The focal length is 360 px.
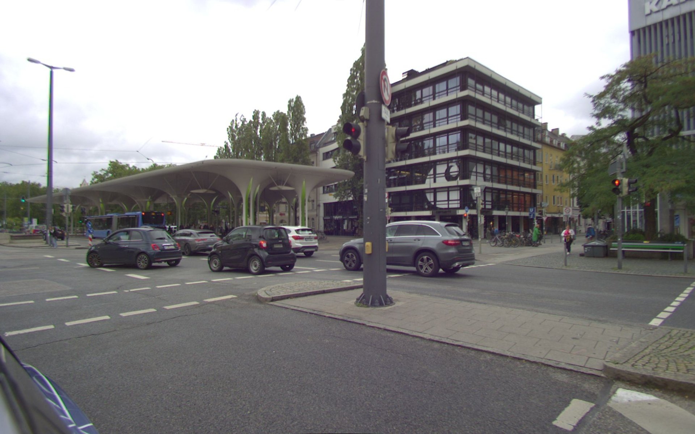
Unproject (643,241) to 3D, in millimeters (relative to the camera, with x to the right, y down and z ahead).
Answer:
(13735, 1144, 16452)

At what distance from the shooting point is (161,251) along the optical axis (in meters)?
13.1

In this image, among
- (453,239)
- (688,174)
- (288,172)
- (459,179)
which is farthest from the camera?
(459,179)

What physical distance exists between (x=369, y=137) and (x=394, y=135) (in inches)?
18.4

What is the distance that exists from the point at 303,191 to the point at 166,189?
17.9 metres

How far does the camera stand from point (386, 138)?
6.48 m

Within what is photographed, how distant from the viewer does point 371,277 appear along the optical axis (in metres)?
11.0

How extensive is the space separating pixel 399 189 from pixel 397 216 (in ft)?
12.5

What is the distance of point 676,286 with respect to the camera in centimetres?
926

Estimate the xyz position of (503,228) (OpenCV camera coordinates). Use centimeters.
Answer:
(2700, 210, 6044)

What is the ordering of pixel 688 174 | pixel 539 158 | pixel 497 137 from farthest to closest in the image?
pixel 539 158, pixel 497 137, pixel 688 174

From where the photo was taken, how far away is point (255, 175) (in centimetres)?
3133

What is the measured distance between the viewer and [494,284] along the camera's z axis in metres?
9.46

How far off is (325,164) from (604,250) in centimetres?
5403

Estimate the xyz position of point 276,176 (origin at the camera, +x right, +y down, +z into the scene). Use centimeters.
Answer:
(-603, -348, 3306)

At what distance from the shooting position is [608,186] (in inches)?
636

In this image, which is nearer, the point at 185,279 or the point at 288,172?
the point at 185,279

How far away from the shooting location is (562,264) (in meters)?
15.1

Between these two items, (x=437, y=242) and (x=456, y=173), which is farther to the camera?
(x=456, y=173)

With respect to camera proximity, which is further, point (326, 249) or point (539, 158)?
point (539, 158)

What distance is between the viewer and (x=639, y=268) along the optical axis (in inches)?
515

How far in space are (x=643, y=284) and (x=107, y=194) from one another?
6138 cm

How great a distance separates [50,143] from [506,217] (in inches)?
2011
